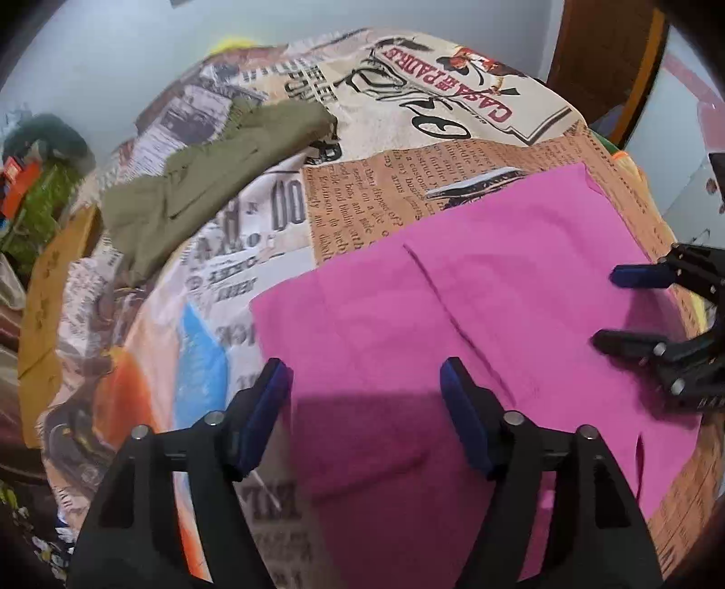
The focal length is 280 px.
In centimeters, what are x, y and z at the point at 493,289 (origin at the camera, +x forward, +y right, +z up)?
(14.2, 7.1, 0.2)

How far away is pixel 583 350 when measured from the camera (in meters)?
0.120

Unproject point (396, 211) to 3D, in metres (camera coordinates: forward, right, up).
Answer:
(0.213, 0.026, 0.064)

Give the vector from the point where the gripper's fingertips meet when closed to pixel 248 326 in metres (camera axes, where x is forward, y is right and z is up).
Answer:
(0.022, -0.067, 0.015)

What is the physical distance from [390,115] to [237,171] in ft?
0.571

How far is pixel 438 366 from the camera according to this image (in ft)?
0.389

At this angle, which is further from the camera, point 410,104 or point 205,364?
point 410,104

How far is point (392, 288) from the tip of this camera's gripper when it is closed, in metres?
0.043

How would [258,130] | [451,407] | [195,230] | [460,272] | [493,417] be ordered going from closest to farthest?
[493,417], [451,407], [460,272], [195,230], [258,130]

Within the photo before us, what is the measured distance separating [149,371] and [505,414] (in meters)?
0.232

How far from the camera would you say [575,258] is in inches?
5.99

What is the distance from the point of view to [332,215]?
0.220 m

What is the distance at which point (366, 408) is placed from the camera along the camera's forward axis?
108 millimetres

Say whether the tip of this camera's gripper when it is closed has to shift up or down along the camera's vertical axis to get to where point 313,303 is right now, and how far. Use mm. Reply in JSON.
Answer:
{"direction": "up", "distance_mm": 29}

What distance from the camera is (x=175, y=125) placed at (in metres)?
0.357

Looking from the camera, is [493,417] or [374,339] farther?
[374,339]

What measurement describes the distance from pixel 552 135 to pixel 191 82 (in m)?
0.640

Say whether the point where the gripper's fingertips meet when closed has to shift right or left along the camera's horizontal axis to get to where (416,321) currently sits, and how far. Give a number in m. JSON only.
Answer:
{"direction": "right", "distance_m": 0.026}

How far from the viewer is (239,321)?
0.509 ft

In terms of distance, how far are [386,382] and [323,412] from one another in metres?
0.030

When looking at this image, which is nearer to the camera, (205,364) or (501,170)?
(205,364)

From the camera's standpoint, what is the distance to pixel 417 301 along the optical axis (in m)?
0.141

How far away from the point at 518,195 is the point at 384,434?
0.661 ft

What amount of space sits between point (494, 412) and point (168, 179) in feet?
1.341

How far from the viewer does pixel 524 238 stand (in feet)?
0.531

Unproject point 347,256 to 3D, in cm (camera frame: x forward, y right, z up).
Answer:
(16.6, -1.0, 2.1)

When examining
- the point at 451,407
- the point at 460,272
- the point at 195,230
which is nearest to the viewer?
the point at 451,407
